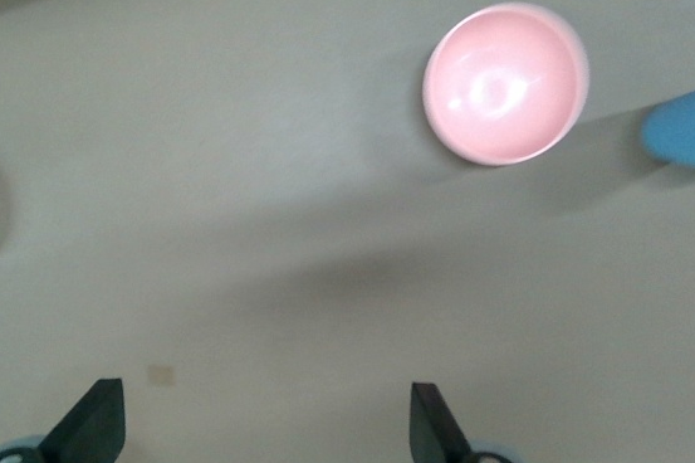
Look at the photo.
Lining the jaws up with the blue cup seen at column 673, row 125 requires a translation of 334 mm to the right and 107 mm up.
The fingertips would draw level with the blue cup seen at column 673, row 125 after a forward move of 265 mm.
Straight-line range from the fingertips to the pink bowl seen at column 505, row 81: 405 mm.
